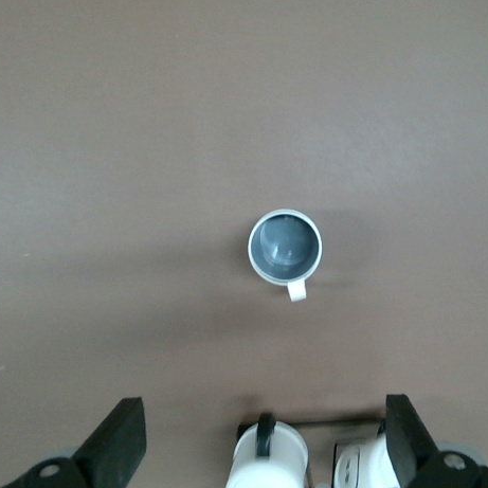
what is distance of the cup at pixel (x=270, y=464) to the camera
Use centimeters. 44.2 cm
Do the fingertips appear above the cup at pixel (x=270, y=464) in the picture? yes
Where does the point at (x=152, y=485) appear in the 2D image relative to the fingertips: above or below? below
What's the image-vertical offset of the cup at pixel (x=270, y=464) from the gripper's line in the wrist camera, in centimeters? down by 20.0 cm
